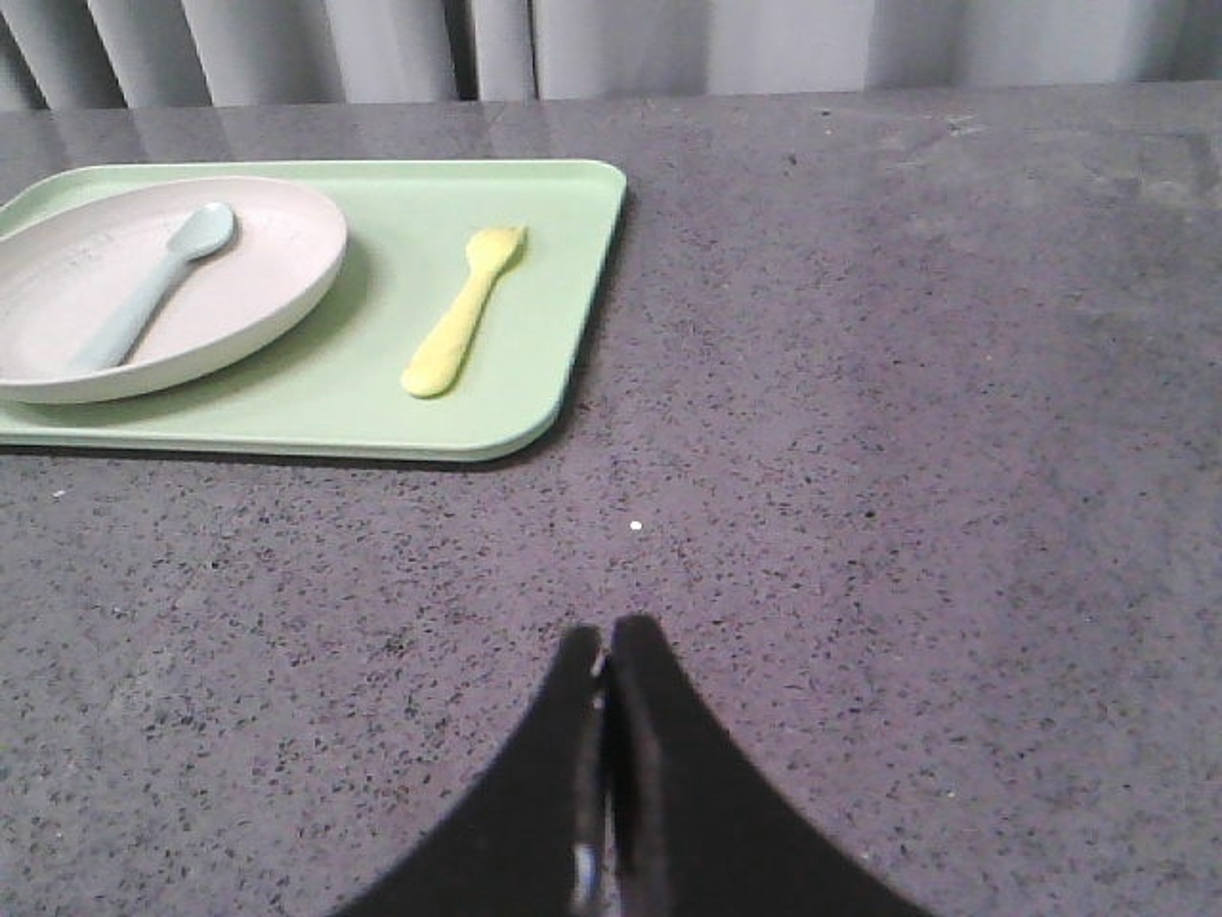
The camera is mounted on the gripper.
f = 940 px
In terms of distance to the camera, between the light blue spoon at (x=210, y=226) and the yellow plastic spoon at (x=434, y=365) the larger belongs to the light blue spoon.
